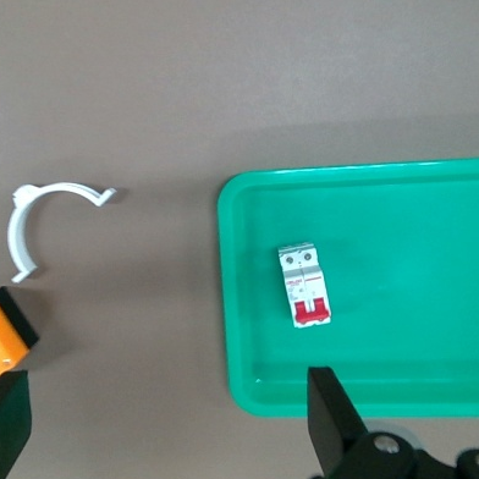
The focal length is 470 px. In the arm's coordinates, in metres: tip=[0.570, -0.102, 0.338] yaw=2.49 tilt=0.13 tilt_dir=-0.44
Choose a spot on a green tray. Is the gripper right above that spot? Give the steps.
Green tray: pixel (445, 257)
Spot straight below the gripper: (226, 219)
Gap right in the image ≈ 0.222 m
Gap up in the image ≈ -0.042 m
Image right, in the arm's axes = (cos(yaw), sin(yaw)) = (cos(2.49), sin(2.49)) = (-0.795, 0.606)
Image up, in the arm's axes = (-sin(yaw), cos(yaw)) = (-0.606, -0.795)
Move = gap right × image right + gap up × image up = 0.222 × (-0.795, 0.606) + (-0.042) × (-0.606, -0.795) = (-0.151, 0.168) m
Goal = tip + move = (0.570, -0.102) + (-0.151, 0.168) = (0.419, 0.066) m
Length of the move = √((-0.151)² + 0.168²) = 0.226 m
Lined up (within 0.02 m)? 0.226 ≥ 0.02, so no
